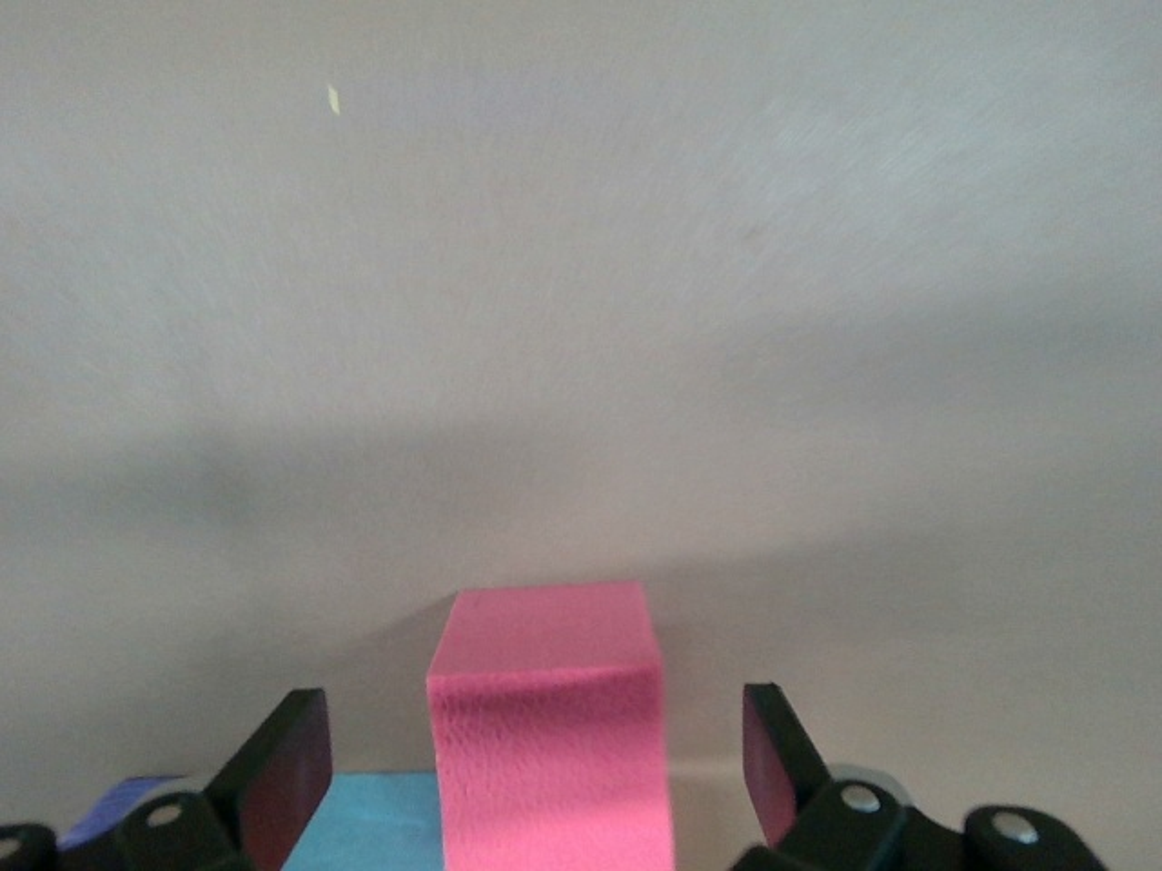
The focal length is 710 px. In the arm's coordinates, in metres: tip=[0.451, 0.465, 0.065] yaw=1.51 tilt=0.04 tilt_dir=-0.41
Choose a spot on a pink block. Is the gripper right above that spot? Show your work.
Pink block: at (547, 672)
Spot straight below the gripper: (540, 686)
Gap right in the picture ≈ 0.002 m
Gap up in the picture ≈ 0.003 m
Picture right, in the arm's axes = (cos(yaw), sin(yaw)) = (cos(1.51), sin(1.51)) = (0.061, 0.998)
Picture up, in the arm's axes = (-sin(yaw), cos(yaw)) = (-0.998, 0.061)
Move = gap right × picture right + gap up × picture up = 0.002 × (0.061, 0.998) + 0.003 × (-0.998, 0.061) = (-0.003, 0.002) m
Target = tip + move = (0.451, 0.465) + (-0.003, 0.002) = (0.448, 0.467) m
Length of the move = √((-0.003)² + 0.002²) = 0.004 m
Lined up (within 0.02 m)? 0.004 < 0.02, so yes
